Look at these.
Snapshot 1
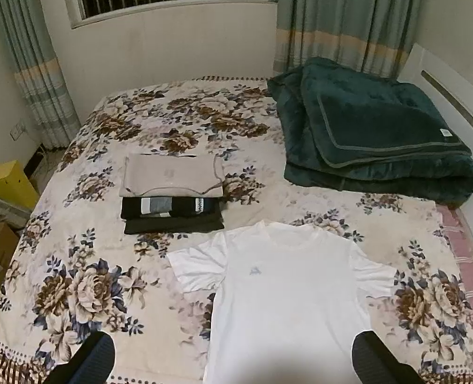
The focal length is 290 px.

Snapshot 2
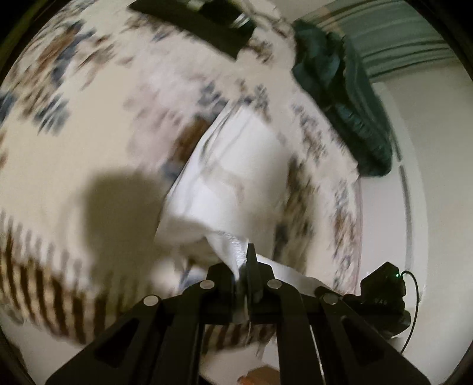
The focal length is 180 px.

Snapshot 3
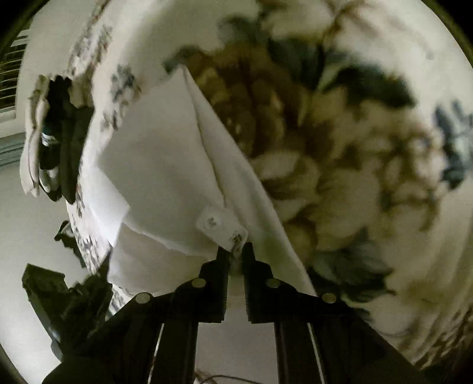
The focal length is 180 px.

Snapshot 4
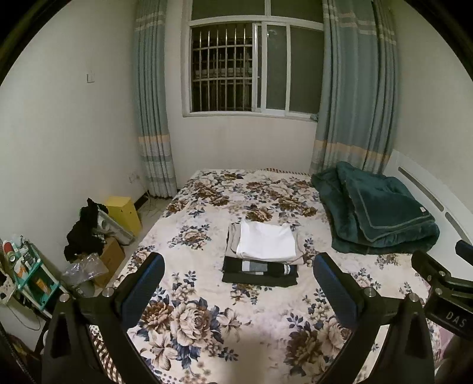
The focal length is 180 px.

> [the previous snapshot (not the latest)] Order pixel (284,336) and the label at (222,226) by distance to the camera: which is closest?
pixel (284,336)
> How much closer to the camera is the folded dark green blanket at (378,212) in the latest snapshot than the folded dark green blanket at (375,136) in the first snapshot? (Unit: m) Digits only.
0.187
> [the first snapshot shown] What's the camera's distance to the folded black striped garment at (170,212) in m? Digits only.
0.851
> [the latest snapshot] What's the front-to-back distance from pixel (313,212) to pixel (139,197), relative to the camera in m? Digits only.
0.873
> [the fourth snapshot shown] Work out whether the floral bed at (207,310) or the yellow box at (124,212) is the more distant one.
yellow box
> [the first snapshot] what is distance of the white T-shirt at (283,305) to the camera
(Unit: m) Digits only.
0.725
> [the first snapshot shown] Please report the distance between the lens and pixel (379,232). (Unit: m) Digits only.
0.914
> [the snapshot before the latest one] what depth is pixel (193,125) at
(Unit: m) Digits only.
0.107
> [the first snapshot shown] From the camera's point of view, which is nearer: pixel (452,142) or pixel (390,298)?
pixel (390,298)
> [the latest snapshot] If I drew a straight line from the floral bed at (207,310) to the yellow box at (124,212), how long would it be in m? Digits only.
1.249
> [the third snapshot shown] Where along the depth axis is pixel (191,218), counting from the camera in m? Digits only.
0.122
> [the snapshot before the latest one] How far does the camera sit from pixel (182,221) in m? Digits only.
0.125
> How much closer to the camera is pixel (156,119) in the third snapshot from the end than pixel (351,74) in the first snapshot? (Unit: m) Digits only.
1.160
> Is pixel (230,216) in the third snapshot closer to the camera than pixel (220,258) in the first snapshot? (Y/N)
Y
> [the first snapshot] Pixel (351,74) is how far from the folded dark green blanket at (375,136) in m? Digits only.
0.659
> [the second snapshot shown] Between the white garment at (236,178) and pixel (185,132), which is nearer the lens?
pixel (185,132)
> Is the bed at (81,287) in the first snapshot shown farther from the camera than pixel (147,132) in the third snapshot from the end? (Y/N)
Y
